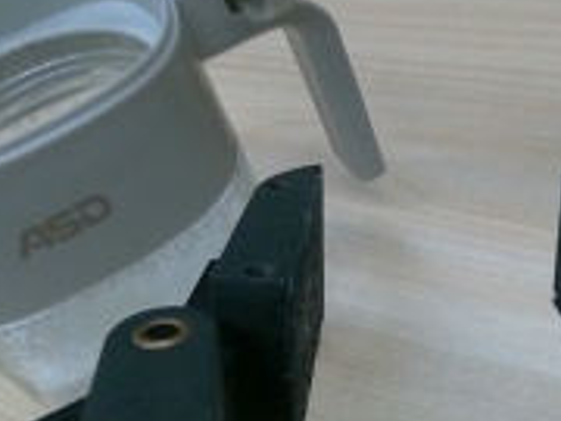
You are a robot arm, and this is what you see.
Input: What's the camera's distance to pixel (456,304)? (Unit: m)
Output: Roughly 0.193 metres.
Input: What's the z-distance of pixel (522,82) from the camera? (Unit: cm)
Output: Around 24.4 centimetres.
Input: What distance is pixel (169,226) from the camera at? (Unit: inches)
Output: Close to 5.4 inches.
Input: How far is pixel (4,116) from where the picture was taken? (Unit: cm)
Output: Depth: 17.3 centimetres.
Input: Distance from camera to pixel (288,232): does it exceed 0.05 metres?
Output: Yes.
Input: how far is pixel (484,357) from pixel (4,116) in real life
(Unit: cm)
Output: The distance is about 13.7 centimetres.
